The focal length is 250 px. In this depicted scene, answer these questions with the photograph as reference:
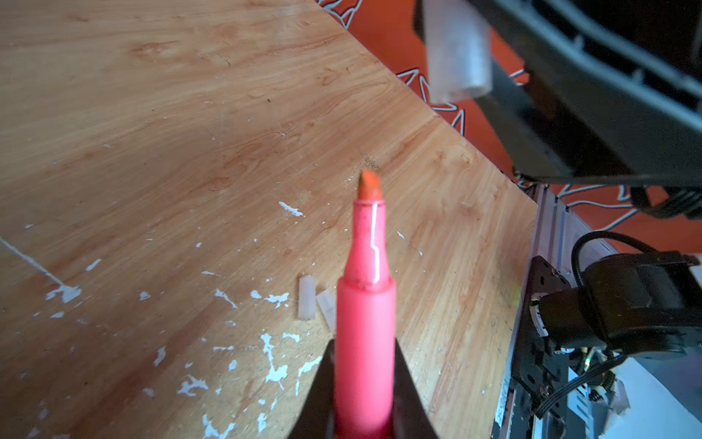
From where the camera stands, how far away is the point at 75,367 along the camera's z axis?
16.1cm

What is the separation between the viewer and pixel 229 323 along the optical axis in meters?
0.203

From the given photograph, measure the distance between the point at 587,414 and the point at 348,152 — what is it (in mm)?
425

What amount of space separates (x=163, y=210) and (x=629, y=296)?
44.7 cm

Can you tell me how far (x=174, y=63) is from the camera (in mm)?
307

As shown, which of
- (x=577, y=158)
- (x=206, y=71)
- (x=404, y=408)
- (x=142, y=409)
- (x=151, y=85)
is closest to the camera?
(x=404, y=408)

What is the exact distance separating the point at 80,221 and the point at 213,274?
10.7cm

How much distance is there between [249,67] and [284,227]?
0.792 feet

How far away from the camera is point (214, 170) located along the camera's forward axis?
0.855 feet

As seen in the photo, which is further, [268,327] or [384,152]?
[384,152]

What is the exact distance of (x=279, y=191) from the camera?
27.8cm

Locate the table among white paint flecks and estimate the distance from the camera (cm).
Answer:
(273, 365), 20.1 cm

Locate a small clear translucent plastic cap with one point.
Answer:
[455,53]

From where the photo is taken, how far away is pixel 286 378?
0.200 metres

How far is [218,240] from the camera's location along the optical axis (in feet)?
0.753

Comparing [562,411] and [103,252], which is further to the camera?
[562,411]

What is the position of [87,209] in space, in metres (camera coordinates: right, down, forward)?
(-0.222, -0.001, 0.202)

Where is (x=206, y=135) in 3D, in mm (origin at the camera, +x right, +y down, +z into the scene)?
(-169, -79, 277)

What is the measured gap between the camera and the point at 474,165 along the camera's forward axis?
460 mm
